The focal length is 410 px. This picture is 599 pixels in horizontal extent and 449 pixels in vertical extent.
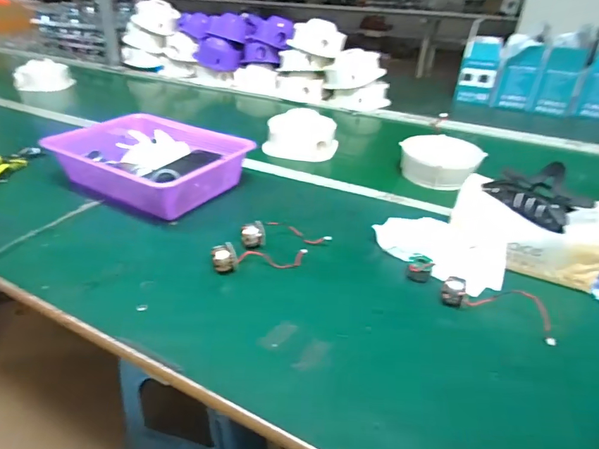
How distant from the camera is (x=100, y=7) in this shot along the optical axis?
131.0 centimetres

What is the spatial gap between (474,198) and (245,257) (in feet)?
0.928

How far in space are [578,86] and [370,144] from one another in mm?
511

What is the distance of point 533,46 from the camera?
102.0cm

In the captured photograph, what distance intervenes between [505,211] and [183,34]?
1.134 m

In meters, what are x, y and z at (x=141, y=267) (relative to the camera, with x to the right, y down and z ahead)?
(-0.179, 0.049, 0.454)

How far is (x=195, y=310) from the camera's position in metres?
0.433

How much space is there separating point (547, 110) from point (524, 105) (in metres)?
0.057

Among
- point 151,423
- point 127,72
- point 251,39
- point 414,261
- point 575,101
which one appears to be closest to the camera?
point 414,261

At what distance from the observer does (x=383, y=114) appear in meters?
1.034

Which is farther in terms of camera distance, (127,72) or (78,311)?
(127,72)

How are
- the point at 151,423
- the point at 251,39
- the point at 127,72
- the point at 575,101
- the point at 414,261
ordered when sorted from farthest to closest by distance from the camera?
the point at 127,72 → the point at 251,39 → the point at 575,101 → the point at 151,423 → the point at 414,261

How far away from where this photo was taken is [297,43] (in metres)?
1.093

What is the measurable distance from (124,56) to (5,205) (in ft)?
2.986

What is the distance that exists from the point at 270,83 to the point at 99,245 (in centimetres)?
81.6

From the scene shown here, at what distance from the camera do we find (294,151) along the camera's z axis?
0.785m

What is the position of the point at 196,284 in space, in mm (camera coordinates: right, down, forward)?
(-116, 68, 450)

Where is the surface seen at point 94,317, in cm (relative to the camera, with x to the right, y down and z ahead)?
(-20.7, 9.4, 39.9)

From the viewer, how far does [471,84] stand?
1.130 m

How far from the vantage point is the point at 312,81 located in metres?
1.108

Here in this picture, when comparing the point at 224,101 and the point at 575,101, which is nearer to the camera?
the point at 575,101

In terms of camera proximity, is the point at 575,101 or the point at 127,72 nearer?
the point at 575,101

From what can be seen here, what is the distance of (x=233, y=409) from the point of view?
319 mm
